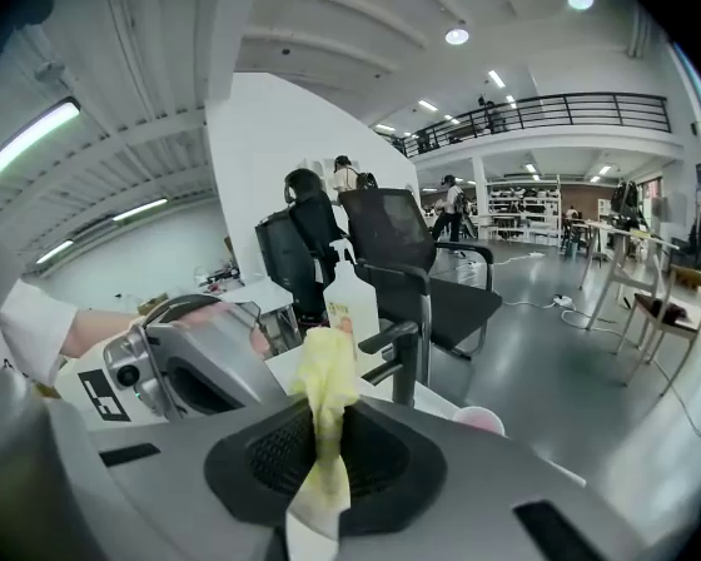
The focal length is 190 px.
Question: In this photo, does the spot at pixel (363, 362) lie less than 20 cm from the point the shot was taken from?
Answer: no

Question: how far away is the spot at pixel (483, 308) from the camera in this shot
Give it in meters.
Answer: roughly 0.690 m

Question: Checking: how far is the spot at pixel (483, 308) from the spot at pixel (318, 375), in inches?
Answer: roughly 32.5 in

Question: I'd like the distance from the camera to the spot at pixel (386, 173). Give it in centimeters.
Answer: roughly 343.4 cm

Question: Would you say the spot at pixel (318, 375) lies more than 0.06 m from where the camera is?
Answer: yes

